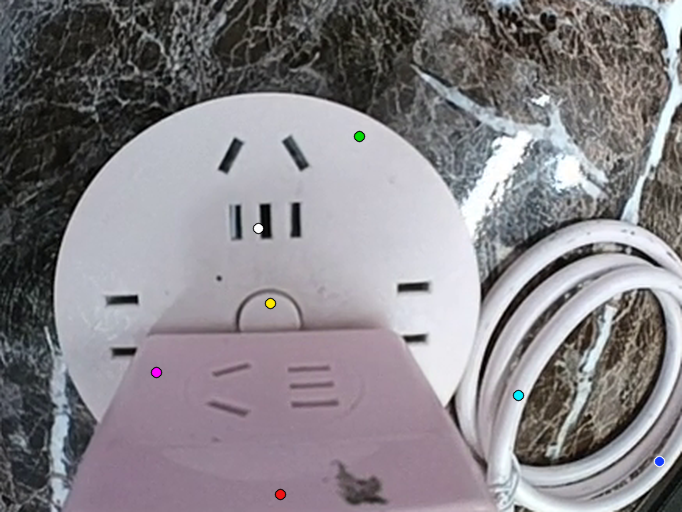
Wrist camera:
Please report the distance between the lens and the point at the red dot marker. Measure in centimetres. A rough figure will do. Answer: It's 6 cm away.
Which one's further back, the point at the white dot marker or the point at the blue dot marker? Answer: That's the point at the blue dot marker.
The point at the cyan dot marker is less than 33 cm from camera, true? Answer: Yes.
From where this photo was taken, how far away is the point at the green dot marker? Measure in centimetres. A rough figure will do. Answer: It's 11 cm away.
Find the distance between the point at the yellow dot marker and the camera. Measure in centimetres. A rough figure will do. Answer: Roughly 11 cm.
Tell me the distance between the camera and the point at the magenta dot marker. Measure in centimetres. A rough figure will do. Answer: It's about 9 cm away.
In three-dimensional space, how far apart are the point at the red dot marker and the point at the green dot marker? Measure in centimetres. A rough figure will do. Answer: My estimate is 7 cm.
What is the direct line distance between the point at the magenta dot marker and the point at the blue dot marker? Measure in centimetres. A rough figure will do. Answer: Just about 18 cm.
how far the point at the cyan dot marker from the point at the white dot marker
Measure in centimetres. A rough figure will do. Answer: 9 cm
